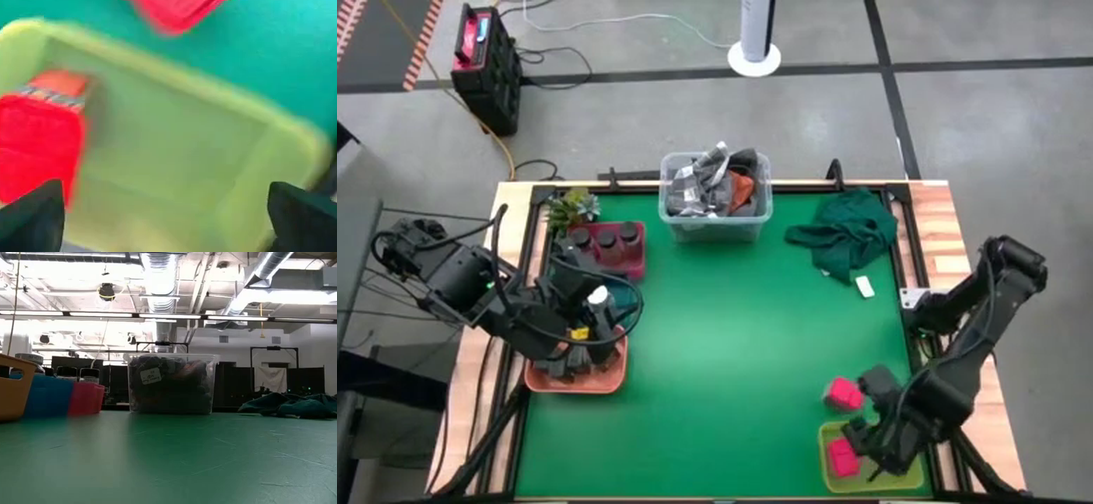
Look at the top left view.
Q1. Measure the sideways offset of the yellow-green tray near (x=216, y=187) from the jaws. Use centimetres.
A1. Right 5.0 centimetres

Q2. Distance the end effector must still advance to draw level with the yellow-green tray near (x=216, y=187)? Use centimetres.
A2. 13.3 centimetres

